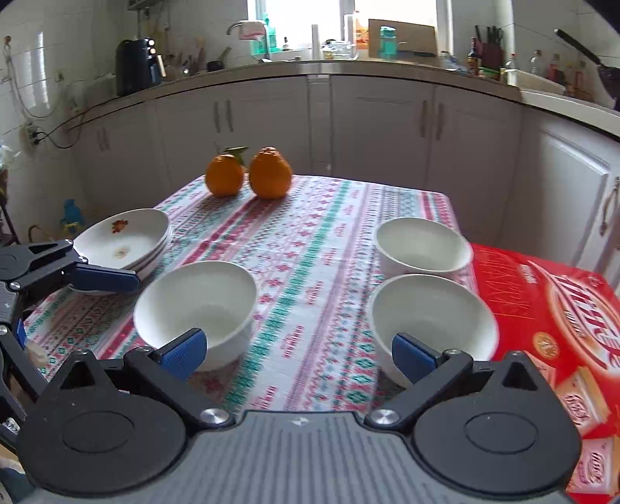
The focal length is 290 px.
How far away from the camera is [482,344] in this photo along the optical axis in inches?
7.47

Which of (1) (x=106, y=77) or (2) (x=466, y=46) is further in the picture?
(1) (x=106, y=77)

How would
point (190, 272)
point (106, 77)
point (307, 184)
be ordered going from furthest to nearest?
point (106, 77) > point (307, 184) > point (190, 272)

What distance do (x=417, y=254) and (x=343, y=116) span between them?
845 mm

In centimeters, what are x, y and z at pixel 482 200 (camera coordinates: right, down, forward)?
(74.4, -26.9, 98.7)

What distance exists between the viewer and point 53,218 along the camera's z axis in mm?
1312

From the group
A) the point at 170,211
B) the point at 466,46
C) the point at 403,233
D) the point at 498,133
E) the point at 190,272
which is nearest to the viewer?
the point at 190,272

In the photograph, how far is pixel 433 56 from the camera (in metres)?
1.02

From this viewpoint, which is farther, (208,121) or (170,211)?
(208,121)

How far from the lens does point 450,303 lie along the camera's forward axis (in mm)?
233

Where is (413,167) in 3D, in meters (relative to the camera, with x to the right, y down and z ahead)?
(0.440, -0.382, 1.015)

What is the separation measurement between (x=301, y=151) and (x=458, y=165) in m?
0.63

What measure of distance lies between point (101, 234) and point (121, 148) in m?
1.26

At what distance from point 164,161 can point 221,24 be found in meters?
0.90

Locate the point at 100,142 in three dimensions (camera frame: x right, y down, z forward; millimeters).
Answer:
(-1167, -722, 1281)

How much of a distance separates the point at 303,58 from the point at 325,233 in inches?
52.64

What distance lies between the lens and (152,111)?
111.8cm

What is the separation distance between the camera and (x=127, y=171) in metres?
1.36

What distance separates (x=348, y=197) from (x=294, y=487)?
0.52m

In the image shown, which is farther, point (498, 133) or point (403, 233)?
point (498, 133)

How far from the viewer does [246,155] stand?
1.17 metres

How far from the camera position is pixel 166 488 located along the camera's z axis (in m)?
0.03

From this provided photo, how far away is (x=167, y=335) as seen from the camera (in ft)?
0.79
